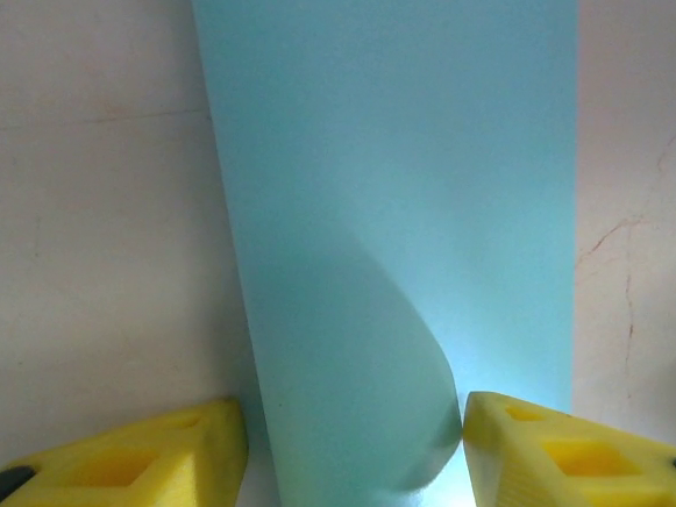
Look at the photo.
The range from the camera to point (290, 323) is 9.0 cm.
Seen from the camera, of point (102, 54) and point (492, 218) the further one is point (492, 218).
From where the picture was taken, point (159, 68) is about 7.6 cm away.
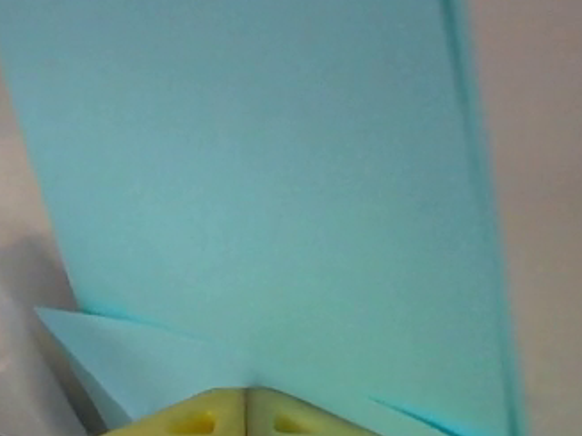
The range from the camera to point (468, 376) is 6.6 cm.
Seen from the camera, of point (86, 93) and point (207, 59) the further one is point (86, 93).
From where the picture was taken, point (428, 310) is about 6.7 cm away.
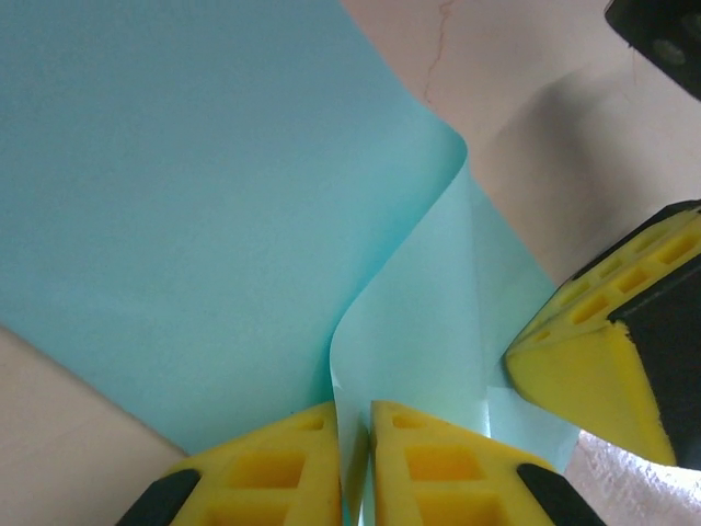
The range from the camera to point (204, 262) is 8.6 cm.
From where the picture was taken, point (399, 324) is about 10.6 cm away.
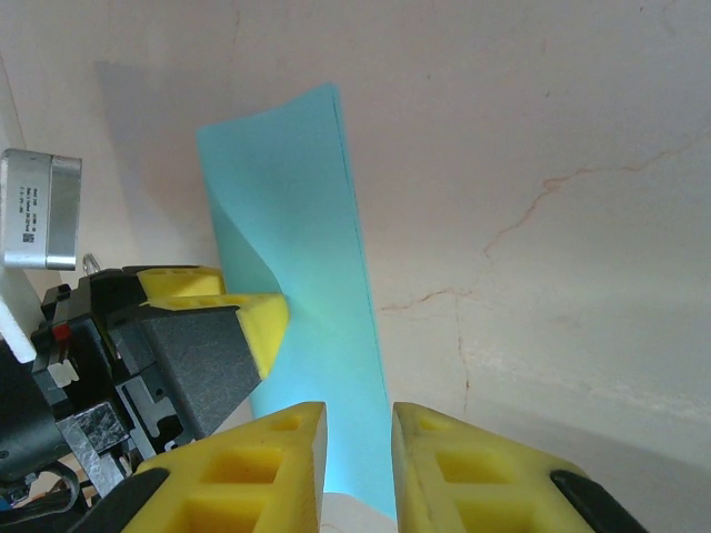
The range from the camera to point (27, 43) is 46.9 cm.
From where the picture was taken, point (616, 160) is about 10.9 cm away.
